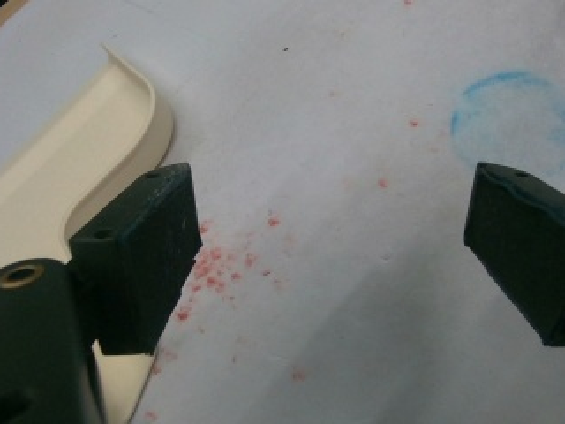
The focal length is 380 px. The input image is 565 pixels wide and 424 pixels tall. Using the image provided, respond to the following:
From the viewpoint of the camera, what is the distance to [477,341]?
0.111 m

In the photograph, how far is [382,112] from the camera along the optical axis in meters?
0.159

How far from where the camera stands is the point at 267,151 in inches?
6.81

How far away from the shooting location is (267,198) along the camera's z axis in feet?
0.532

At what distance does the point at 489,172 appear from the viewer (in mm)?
92

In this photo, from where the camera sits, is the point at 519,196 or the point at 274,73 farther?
the point at 274,73

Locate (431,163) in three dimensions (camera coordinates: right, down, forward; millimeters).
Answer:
(56, -18, 141)

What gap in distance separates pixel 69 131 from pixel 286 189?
0.493ft

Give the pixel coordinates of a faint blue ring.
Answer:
(521,122)

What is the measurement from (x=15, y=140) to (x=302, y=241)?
214mm

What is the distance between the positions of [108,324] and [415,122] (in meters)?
0.128

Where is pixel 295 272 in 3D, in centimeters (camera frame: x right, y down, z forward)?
(0.5, 2.3, 14.3)

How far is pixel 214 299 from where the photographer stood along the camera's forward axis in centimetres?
15.1

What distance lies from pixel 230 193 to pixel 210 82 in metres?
0.073

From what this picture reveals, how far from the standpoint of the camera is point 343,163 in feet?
0.510

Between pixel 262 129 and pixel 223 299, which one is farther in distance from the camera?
pixel 262 129

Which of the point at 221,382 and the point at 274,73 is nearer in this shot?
the point at 221,382

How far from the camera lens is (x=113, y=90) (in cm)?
23.2
